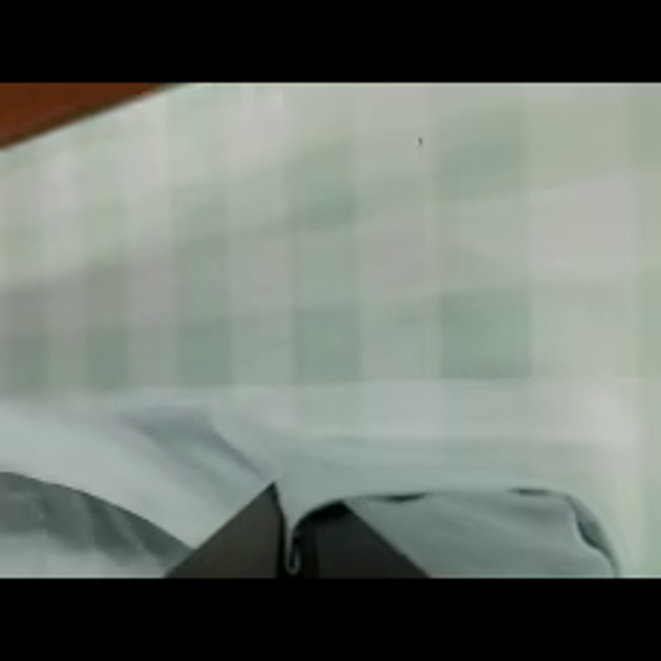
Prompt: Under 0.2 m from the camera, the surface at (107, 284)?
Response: No

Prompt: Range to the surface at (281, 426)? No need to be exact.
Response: Approx. 0.35 m

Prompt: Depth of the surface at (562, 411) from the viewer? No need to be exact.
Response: Approx. 0.27 m

